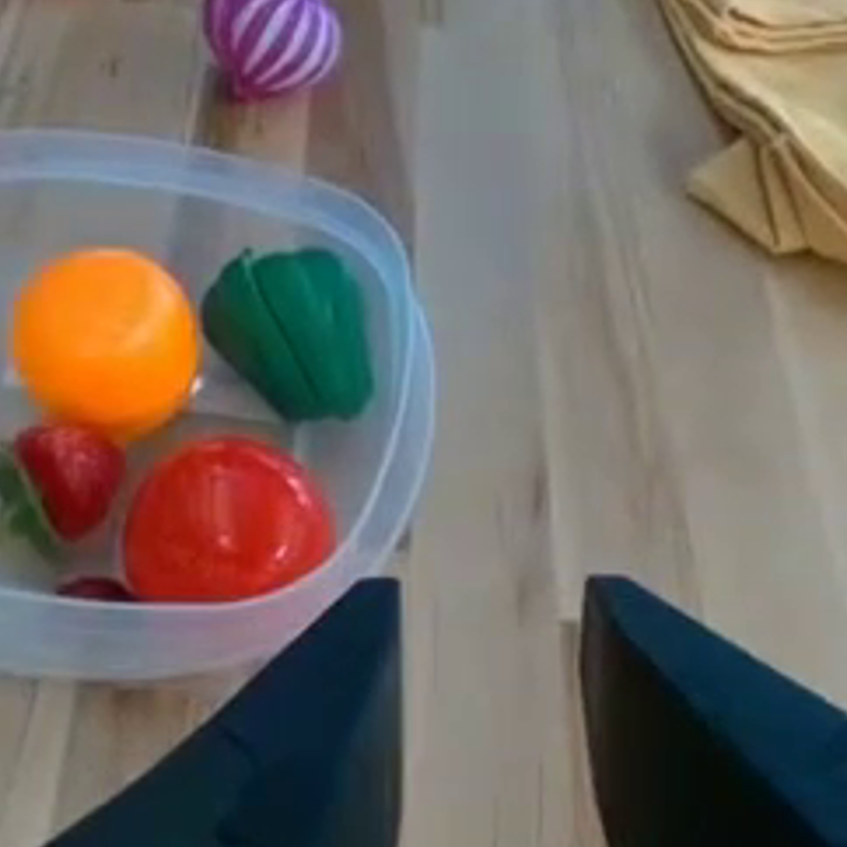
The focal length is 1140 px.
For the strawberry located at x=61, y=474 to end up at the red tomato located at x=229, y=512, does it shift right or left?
right
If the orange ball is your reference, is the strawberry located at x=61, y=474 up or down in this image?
down
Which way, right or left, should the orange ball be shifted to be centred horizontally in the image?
right
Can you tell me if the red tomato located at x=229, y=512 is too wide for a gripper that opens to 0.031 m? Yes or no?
Yes.
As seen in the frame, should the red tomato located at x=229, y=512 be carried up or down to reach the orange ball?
up
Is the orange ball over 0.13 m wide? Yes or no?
No.
